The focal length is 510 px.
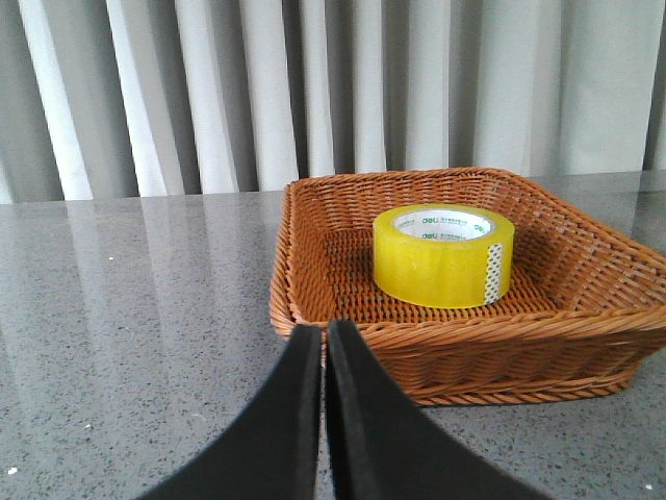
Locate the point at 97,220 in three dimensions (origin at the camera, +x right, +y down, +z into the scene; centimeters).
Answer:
(-31.3, -0.9, 68.0)

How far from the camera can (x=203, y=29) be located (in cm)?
70.8

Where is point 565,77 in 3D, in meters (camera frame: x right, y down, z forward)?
(0.349, -0.224, 0.773)

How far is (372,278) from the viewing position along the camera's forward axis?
452 millimetres

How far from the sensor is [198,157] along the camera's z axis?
0.783m

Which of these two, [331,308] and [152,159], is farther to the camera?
[152,159]

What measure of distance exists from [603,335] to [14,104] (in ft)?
2.683

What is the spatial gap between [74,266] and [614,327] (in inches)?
19.57

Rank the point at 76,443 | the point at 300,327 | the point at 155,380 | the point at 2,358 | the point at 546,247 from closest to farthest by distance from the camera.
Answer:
the point at 300,327 → the point at 76,443 → the point at 155,380 → the point at 2,358 → the point at 546,247

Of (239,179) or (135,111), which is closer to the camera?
(135,111)

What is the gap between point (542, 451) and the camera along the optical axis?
0.886 feet

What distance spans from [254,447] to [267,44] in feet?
2.359

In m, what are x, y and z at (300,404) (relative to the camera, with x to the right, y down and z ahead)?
(-0.005, 0.027, 0.078)

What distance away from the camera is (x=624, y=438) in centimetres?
27.5

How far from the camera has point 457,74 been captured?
761 mm

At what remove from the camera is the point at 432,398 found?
0.307m

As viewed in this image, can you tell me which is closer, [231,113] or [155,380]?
[155,380]

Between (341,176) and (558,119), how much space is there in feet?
1.381

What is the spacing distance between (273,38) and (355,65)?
0.402 ft

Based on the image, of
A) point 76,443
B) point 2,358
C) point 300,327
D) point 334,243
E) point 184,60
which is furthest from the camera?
point 184,60

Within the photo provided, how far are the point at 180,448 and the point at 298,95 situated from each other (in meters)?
0.581

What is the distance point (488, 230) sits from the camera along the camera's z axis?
40.5 cm

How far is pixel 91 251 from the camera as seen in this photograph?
0.575 meters
